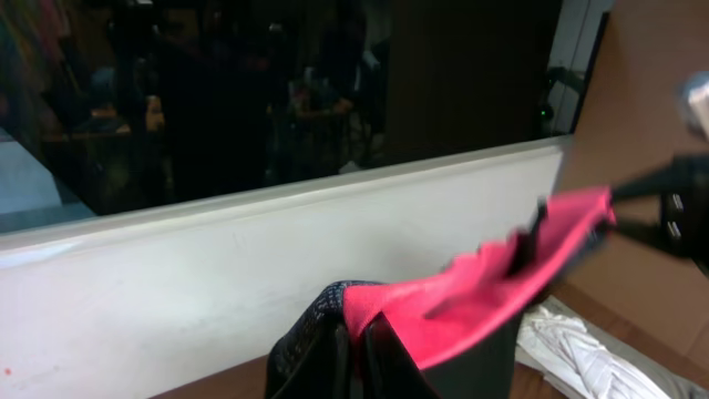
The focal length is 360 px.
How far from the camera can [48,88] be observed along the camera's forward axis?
1.568 ft

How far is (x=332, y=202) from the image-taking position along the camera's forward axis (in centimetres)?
71.4

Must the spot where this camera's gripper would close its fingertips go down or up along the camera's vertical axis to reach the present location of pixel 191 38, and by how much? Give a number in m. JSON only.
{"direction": "up", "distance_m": 0.276}

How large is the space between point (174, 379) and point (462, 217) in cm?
74.0

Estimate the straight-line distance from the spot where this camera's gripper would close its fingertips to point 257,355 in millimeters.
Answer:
790

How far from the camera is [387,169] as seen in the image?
78.8cm

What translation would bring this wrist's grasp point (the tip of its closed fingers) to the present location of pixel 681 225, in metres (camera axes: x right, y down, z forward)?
(0.238, -0.015, 0.165)

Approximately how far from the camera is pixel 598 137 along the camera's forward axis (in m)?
0.903

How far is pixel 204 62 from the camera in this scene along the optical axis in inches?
21.91

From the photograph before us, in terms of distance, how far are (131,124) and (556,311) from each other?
1015 millimetres

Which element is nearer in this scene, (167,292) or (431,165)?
(167,292)

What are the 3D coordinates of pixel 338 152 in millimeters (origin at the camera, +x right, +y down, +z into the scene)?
(-38, -97, 734)

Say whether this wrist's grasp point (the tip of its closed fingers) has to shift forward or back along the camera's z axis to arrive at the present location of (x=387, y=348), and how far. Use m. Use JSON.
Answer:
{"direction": "back", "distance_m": 0.026}

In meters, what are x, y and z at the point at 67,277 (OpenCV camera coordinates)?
(-0.441, 0.118, 0.541)

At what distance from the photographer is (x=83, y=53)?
1.579 ft

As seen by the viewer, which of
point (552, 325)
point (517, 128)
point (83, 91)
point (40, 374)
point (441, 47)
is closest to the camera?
point (83, 91)

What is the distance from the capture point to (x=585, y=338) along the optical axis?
2.598ft

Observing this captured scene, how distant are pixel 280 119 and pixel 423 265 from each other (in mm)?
522

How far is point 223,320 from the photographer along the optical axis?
708 millimetres

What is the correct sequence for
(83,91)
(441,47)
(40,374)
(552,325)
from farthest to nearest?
(552,325)
(441,47)
(40,374)
(83,91)

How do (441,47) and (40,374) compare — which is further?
(441,47)

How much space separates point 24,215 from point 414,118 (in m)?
0.701

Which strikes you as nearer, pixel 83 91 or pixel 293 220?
pixel 83 91

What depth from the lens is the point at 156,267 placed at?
0.600 m

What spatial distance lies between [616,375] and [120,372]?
96.2 cm

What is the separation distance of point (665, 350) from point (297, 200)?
3.012 feet

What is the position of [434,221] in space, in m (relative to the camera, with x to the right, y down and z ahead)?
(0.190, 0.051, 0.879)
